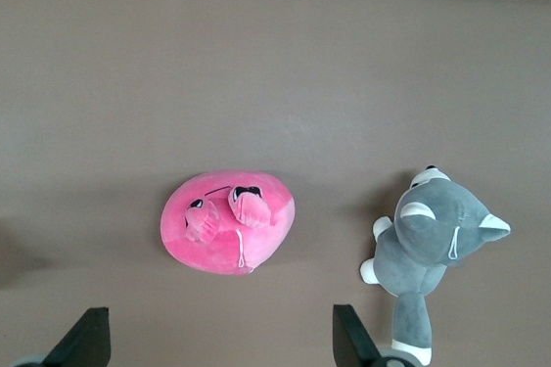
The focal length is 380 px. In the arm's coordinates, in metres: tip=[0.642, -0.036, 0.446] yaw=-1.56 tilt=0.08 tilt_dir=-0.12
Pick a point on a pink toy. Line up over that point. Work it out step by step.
Pink toy: pixel (227, 219)
Going straight down, the gripper lands at: (232, 216)
Offset right in the picture ~ -0.005 m
Offset up in the picture ~ -0.004 m
Picture right, in the arm's axes = (cos(yaw), sin(yaw)) = (cos(-1.56), sin(-1.56)) = (0.011, -1.000)
Picture up, in the arm's axes = (-sin(yaw), cos(yaw)) = (1.000, 0.011)
Move = offset right * picture right + offset up * picture up = -0.005 * (0.011, -1.000) + (-0.004) * (1.000, 0.011) = (-0.004, 0.005) m
Target = tip + move = (0.642, -0.036) + (-0.004, 0.005) = (0.638, -0.031) m
Distance to move = sqrt((-0.004)**2 + 0.005**2) = 0.006 m
Already lined up (within 0.02 m)? 0.006 < 0.02, so yes
